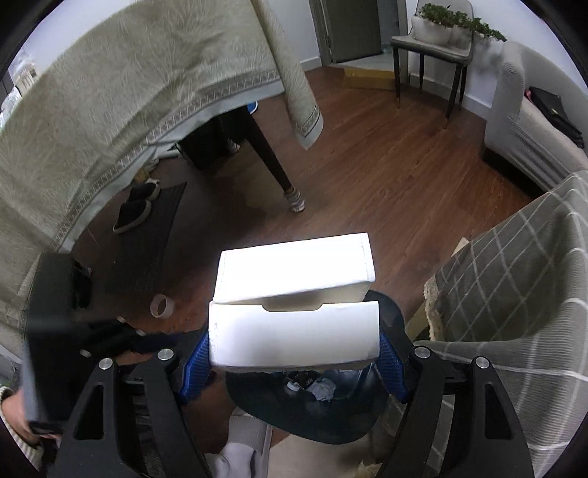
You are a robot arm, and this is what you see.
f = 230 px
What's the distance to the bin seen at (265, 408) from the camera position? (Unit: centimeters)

28 centimeters.

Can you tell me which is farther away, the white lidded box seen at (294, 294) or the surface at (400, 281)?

The surface at (400, 281).

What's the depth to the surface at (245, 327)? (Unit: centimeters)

9 centimeters.

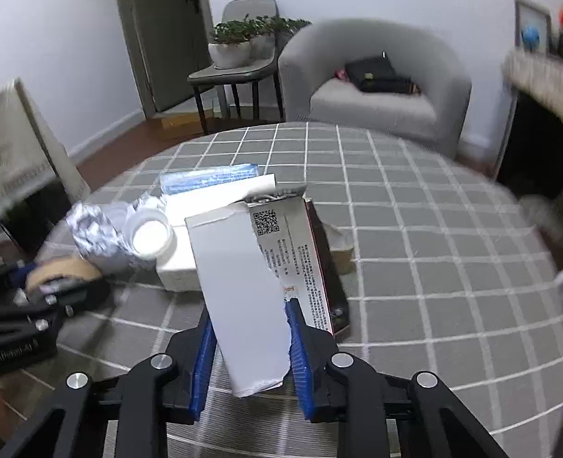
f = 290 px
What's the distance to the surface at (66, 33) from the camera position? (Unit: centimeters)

119 centimeters.

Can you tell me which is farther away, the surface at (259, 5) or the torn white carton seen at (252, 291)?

The surface at (259, 5).

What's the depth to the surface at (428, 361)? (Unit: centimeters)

13 centimeters.

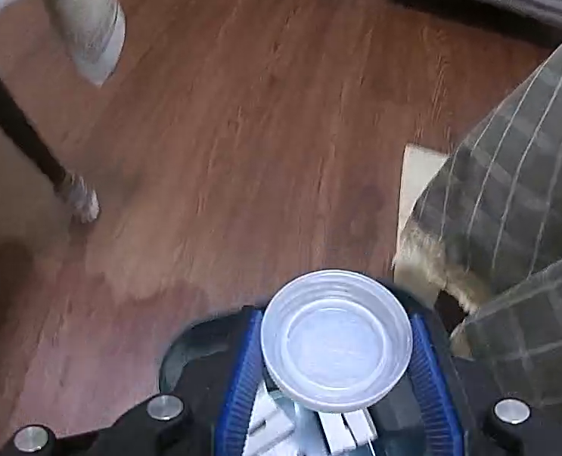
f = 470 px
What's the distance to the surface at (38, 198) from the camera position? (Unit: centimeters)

72 centimeters.

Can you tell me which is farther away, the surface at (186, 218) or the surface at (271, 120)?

The surface at (271, 120).

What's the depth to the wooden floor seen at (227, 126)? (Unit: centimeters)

82 centimeters.

